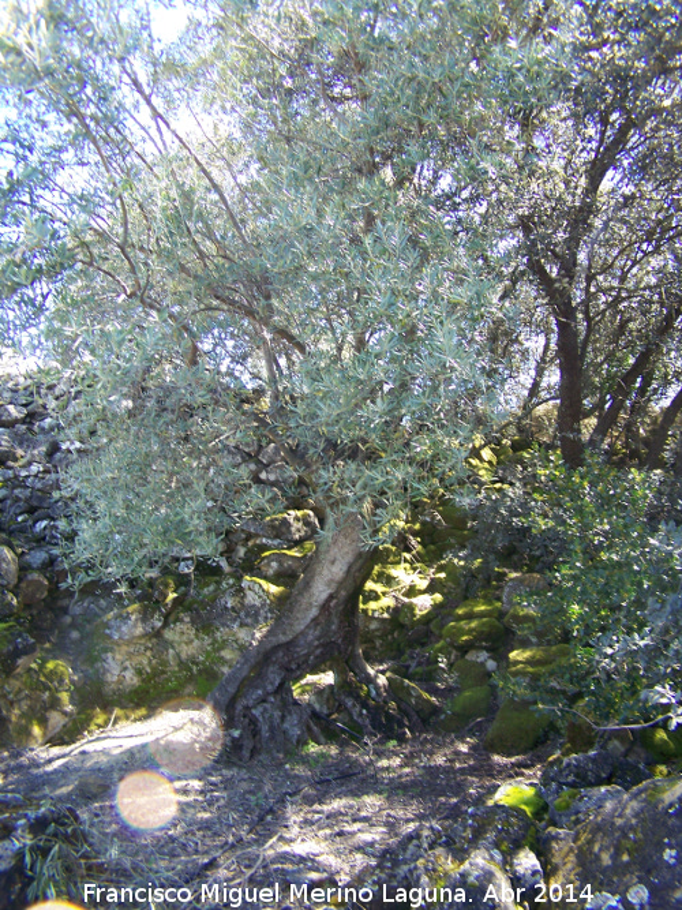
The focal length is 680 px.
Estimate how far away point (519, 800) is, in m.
4.891
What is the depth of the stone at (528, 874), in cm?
386.3
